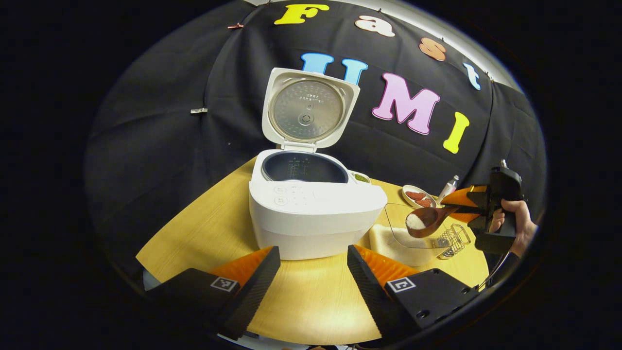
(1) What is the depth value of the spot at pixel (x=252, y=164)?
Solution: 630 mm
(2) From where the camera is, is the spot at pixel (x=212, y=199) the more distant one compared to the spot at pixel (x=329, y=201)? Return a boolean.
Solution: true
(3) Tell me the distance between the spot at pixel (x=332, y=137) and the spot at pixel (x=320, y=245).
Solution: 326 mm
(4) quick q: the spot at pixel (x=332, y=137) farther from cam than the spot at pixel (x=344, y=195)? Return a boolean.
Solution: true
(5) How far away from the viewer does the spot at pixel (x=320, y=245) sit?
Solution: 244 mm
(6) At what distance from the camera does the spot at pixel (x=277, y=284) appear?
Solution: 221 mm
(7) Find the distance between the spot at pixel (x=252, y=164) and the spot at pixel (x=277, y=284).
Solution: 538 mm
